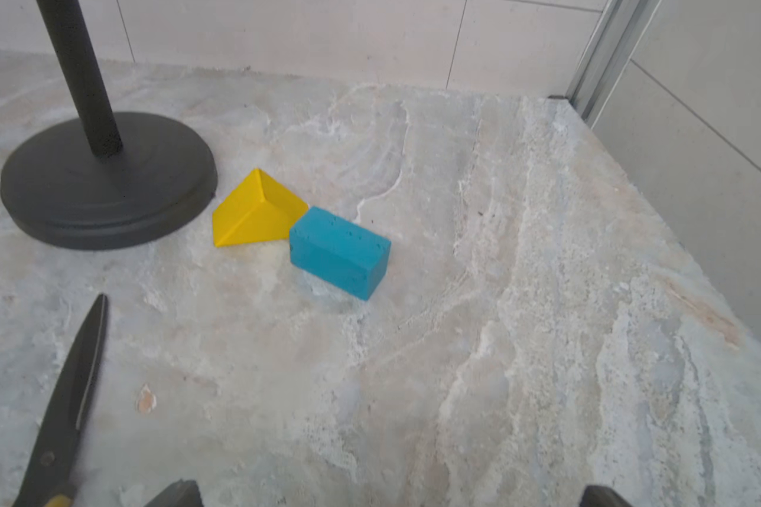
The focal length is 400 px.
Input: After spinning the image half a turn, is the small yellow block near (260, 211) on the left-hand side?
Output: no
Input: Should someone behind the camera, looking the same way, grab the small yellow block near (260, 211) with their right or left hand if they want to reach across their body?
Output: right
